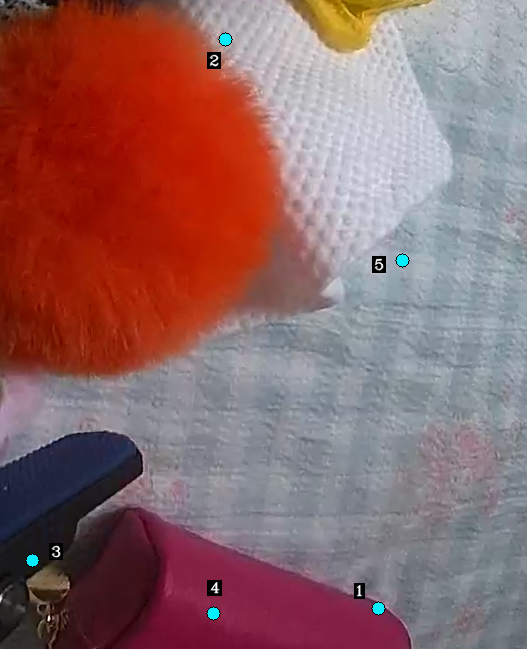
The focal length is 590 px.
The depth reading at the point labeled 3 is 83 mm.
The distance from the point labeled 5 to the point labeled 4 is 118 mm.
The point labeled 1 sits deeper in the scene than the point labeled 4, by 44 mm.
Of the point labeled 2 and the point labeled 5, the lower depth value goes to the point labeled 2.
